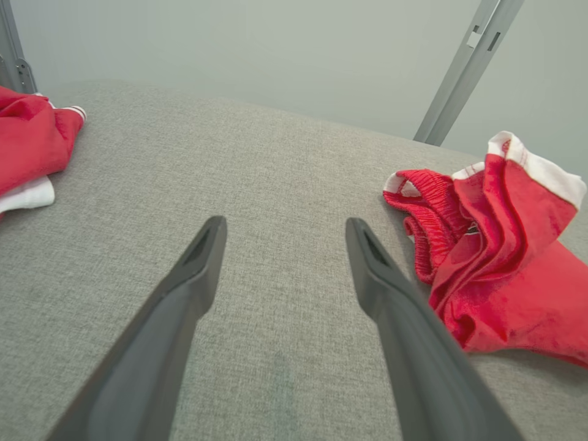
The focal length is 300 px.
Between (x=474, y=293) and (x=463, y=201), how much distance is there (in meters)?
0.06

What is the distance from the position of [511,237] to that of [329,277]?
0.10 metres

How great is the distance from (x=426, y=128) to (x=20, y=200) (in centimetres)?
75.3

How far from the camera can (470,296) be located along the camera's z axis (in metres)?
0.17

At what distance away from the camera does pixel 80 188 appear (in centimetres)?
20.5

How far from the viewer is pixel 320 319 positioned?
0.17m

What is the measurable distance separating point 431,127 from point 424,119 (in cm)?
2.8

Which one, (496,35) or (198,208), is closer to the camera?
(198,208)

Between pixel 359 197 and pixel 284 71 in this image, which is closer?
pixel 359 197

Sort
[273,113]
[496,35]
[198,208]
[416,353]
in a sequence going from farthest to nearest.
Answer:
[496,35]
[273,113]
[198,208]
[416,353]

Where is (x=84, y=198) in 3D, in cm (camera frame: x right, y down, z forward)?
(-14.8, -1.5, 19.9)

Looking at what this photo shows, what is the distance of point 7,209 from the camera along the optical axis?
178 millimetres

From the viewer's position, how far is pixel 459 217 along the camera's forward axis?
0.21m

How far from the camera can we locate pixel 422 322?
69 millimetres

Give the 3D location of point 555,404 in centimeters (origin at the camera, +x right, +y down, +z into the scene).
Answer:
(14.6, 10.3, 17.0)

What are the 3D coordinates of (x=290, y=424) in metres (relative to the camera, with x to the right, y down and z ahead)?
(-0.002, 0.093, 0.138)

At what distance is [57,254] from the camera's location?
0.17 metres

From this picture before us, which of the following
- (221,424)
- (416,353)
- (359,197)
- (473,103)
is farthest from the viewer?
(473,103)

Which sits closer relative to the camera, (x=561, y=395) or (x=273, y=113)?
(x=561, y=395)

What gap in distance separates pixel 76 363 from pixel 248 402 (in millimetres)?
83

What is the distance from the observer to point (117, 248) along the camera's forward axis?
0.581 feet

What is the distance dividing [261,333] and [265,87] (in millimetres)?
622

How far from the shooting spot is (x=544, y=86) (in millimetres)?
639
